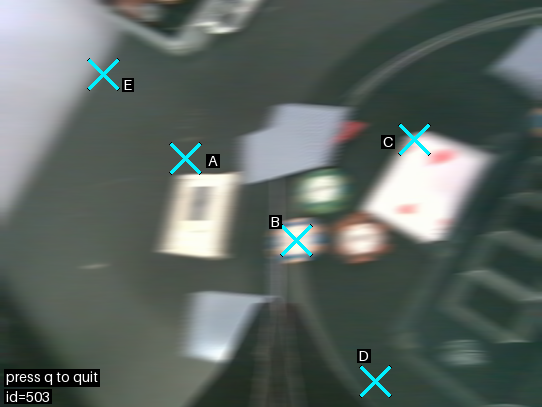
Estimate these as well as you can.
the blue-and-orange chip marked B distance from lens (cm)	30.1
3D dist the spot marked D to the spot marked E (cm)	58.8
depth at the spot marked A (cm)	41.5
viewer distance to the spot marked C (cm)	30.2
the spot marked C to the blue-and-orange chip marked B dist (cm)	14.2
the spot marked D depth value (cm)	25.7
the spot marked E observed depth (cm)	55.3
